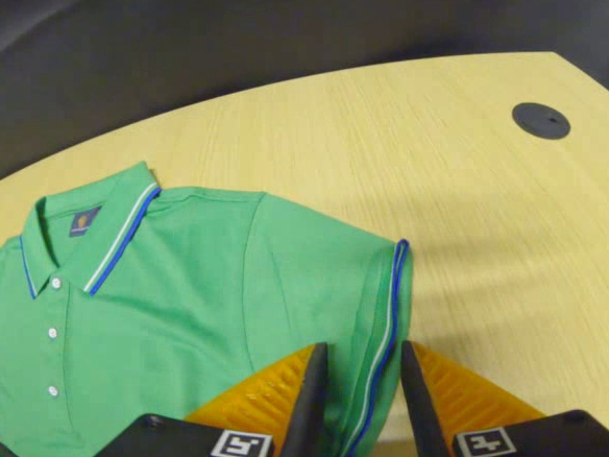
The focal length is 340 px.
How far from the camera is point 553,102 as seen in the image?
0.767 feet

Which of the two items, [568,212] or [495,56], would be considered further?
[495,56]

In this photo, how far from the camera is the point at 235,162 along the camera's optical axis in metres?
0.259

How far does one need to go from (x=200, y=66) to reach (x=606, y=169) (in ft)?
1.294

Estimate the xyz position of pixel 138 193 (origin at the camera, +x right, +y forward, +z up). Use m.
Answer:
(-0.136, 0.248, 0.029)

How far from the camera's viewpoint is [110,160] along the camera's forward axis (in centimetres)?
30.8

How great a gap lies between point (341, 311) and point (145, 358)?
117 mm

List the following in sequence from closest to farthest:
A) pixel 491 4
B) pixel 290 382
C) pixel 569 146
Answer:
1. pixel 290 382
2. pixel 569 146
3. pixel 491 4

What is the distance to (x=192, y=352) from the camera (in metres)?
0.162

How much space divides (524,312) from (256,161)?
217mm

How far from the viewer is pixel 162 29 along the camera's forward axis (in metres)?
0.255

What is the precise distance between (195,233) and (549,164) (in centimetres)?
25.7

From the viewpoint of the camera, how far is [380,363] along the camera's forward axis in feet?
0.465

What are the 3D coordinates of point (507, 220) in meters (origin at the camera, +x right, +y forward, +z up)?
(0.122, 0.177, 0.004)

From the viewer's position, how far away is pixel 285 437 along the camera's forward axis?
7.9cm

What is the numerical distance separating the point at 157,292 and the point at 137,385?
2.68 inches

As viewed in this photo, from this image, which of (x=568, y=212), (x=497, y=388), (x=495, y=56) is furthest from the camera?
(x=495, y=56)

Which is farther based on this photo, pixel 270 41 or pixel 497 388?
pixel 270 41

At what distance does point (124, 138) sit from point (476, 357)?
39.1 centimetres

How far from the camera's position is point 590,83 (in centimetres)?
24.3

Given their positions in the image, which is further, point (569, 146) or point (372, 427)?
point (569, 146)

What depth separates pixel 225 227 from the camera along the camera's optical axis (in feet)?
0.708

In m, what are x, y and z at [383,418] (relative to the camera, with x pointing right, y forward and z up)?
(0.032, 0.129, -0.101)
